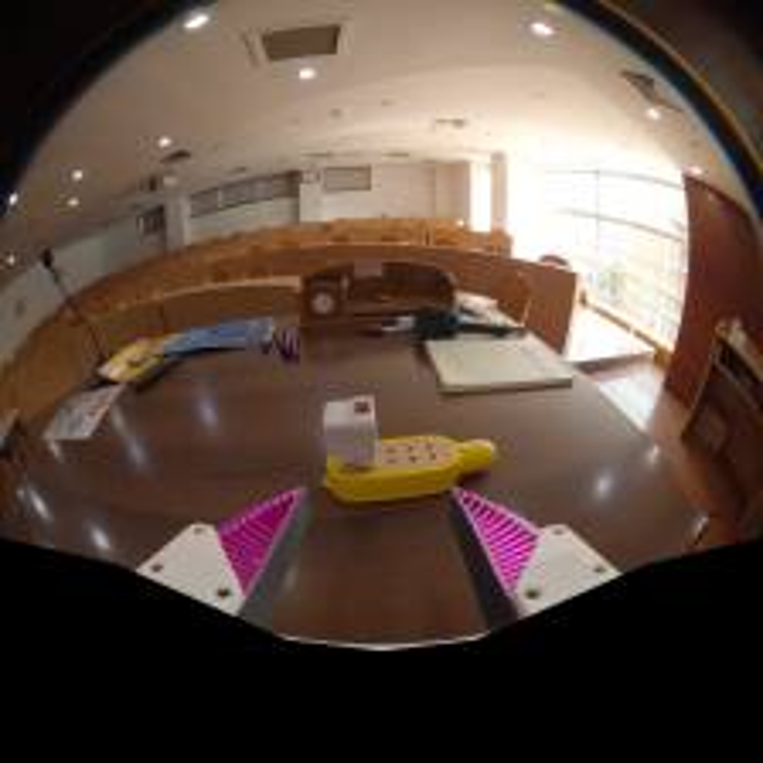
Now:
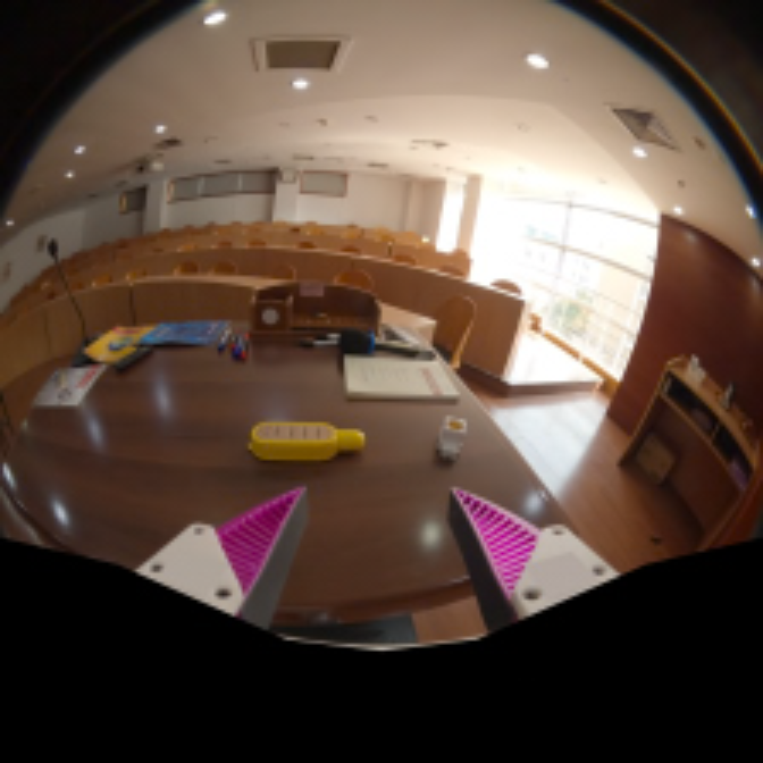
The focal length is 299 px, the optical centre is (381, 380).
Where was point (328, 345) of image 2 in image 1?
[401, 331]
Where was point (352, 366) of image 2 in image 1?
[439, 352]
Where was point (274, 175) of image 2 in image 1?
[294, 177]
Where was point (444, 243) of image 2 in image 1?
[479, 224]
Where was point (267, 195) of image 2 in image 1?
[291, 199]
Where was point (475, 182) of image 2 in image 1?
[500, 159]
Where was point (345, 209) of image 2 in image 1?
[373, 202]
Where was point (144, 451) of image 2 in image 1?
[170, 496]
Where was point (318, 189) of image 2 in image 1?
[342, 185]
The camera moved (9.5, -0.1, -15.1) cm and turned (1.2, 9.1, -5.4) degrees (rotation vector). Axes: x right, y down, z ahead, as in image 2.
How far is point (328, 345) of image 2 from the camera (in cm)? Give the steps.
Same point in image 1: (401, 331)
Lens distortion: small
Corrected for the turn = (401, 331) rotated by (-1.2, -9.1, 5.4) degrees = (358, 337)
Disparity in x = 358 − 328 = 30 px
Pixels from centre = 358 − 381 = -23 px
Depth = (focal length × move right − pixels from centre × move ahead) ÷ disparity = (299 × 9.5 − (-23) × (-15.1)) ÷ 30 = (2840.5 − 347.3) ÷ 30 = 2493.2 ÷ 30 = 83.1 cm
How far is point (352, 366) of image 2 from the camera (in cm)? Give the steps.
Same point in image 1: (439, 352)
Lens distortion: small
Corrected for the turn = (439, 352) rotated by (-1.2, -9.1, 5.4) degrees = (393, 362)
Disparity in x = 393 − 352 = 41 px
Pixels from centre = 393 − 381 = 12 px
Depth = (focal length × move right − pixels from centre × move ahead) ÷ disparity = (299 × 9.5 − 12 × (-15.1)) ÷ 41 = (2840.5 − (-181.2)) ÷ 41 = 3021.7 ÷ 41 = 73.7 cm
